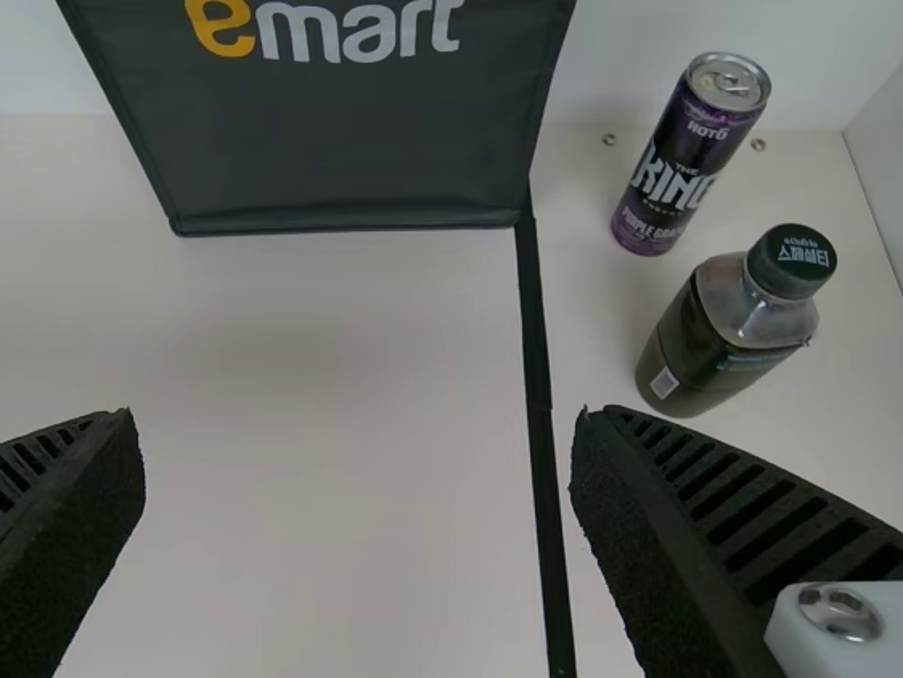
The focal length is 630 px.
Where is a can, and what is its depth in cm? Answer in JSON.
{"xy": [685, 153], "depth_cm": 42.8}
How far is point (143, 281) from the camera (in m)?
0.509
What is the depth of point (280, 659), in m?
0.393
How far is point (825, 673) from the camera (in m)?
0.055
